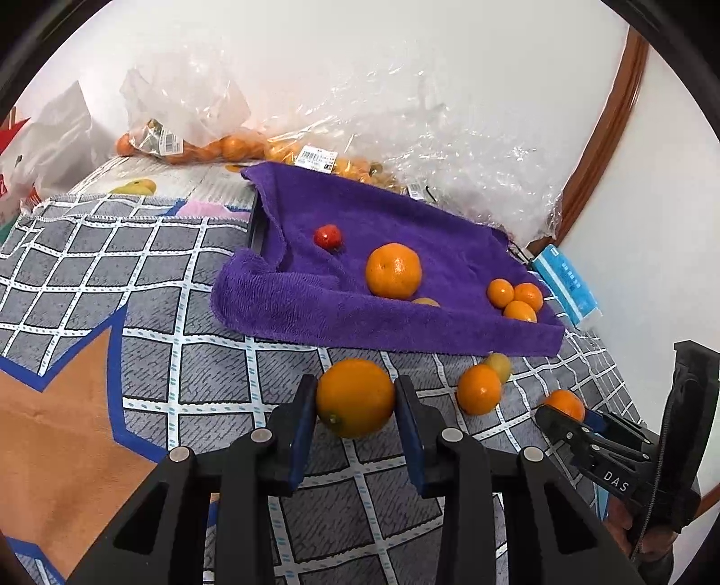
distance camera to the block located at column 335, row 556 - block not visible
camera range to the surface at column 290, row 371 - 14 cm
the purple towel-lined tray located at column 293, row 311 observed depth - 14 cm
nearest to cam (the surface at column 335, row 419|the surface at column 265, row 219) - the surface at column 335, row 419
distant one of the small red fruit, the surface at column 175, row 371 - the small red fruit
